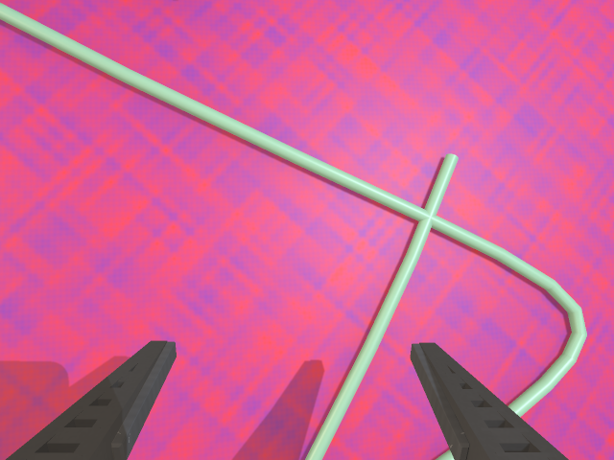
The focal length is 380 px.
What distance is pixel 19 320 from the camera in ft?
0.427

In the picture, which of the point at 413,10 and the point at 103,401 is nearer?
the point at 103,401

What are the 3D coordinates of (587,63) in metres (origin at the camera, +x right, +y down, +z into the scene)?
(0.135, -0.080, 0.182)

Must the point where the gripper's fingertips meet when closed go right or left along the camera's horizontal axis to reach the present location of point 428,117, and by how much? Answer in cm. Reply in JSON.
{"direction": "right", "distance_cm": 5.6}

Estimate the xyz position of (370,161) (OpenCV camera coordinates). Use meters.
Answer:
(0.027, -0.029, 0.158)

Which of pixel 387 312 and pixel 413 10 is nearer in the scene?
pixel 387 312

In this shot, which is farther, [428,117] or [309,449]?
[428,117]

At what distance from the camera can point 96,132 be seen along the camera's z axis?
14.2cm

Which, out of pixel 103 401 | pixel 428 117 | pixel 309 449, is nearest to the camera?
pixel 103 401

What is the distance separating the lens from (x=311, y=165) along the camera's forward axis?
148 millimetres

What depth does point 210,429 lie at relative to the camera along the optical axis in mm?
136

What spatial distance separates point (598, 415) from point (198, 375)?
0.547 ft

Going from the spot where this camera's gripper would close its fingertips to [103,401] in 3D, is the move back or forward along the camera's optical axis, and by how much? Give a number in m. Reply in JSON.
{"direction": "back", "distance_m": 0.024}

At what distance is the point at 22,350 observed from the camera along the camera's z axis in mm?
129

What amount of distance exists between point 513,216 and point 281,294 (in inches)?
4.20

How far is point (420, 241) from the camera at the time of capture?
5.96 inches

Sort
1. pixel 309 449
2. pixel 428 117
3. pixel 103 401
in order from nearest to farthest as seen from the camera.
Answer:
pixel 103 401 < pixel 309 449 < pixel 428 117

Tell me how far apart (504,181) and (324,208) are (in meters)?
0.082

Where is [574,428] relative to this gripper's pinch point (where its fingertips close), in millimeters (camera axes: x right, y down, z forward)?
(115, 51, 57)

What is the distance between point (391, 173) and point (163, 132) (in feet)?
0.304

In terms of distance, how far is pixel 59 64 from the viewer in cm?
14.3

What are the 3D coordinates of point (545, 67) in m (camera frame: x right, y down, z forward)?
(0.112, -0.076, 0.178)

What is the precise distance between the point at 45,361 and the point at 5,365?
0.012 meters

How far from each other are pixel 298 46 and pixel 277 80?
1.8cm

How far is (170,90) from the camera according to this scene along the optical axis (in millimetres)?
143

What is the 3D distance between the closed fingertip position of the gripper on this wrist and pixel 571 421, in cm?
13.6

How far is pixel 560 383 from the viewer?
0.524 ft
